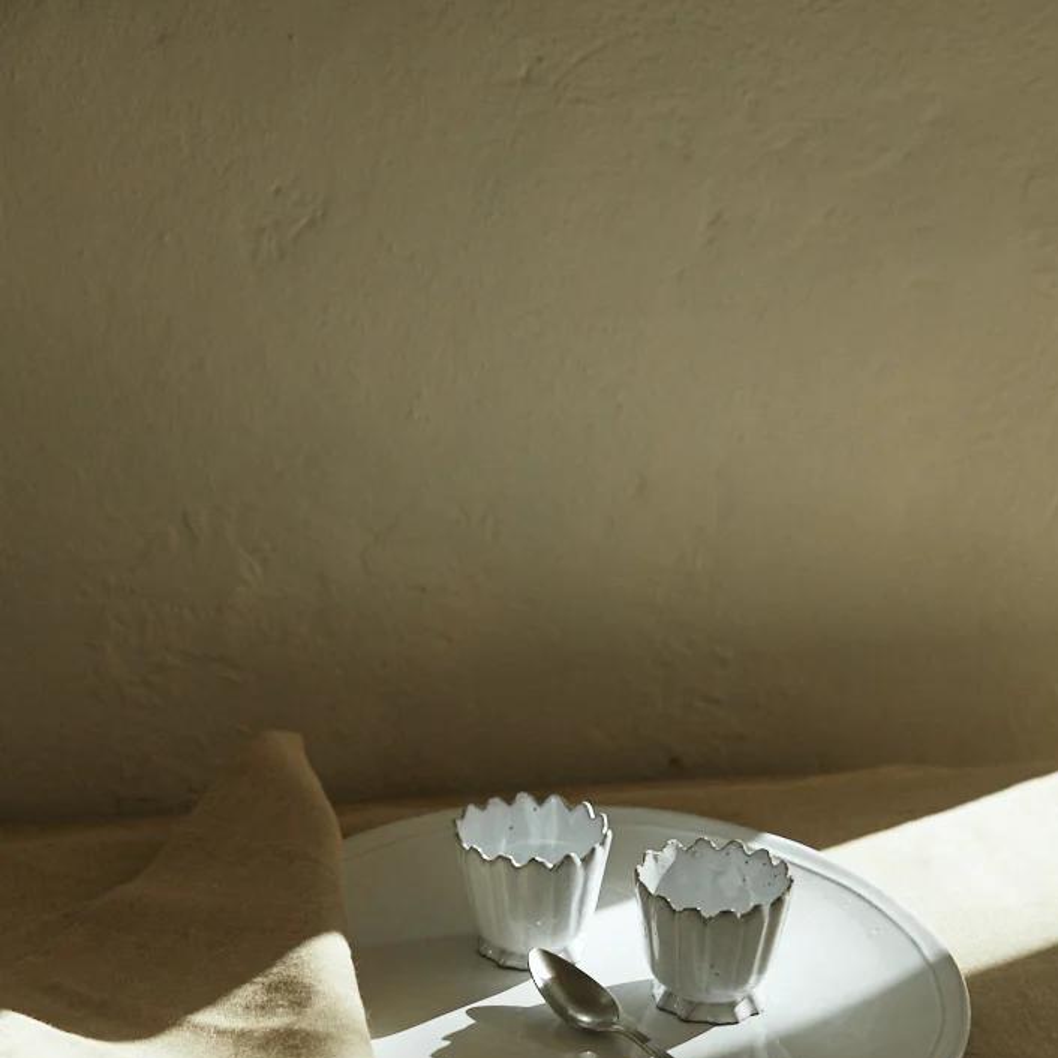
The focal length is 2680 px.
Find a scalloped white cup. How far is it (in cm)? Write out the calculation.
Pixel: (711, 925)
Edges: (706, 1022), (714, 842)
Apparent size = sqrt((714 - 706)^2 + (1022 - 842)^2) = 180 px
Actual size ≈ 7.9 cm
Depth = focal length * actual size / apparent size = 2680 * 7.9 / 180 = 117.6 cm
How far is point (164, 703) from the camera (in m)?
1.422
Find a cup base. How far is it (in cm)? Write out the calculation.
Pixel: (706, 1007)
Edges: (655, 1001), (759, 1013)
Apparent size = sqrt((759 - 655)^2 + (1013 - 1001)^2) = 105 px
Actual size ≈ 4.6 cm
Depth = focal length * actual size / apparent size = 2680 * 4.6 / 105 = 117.4 cm
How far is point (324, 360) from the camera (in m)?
1.370
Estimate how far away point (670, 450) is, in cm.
145.1
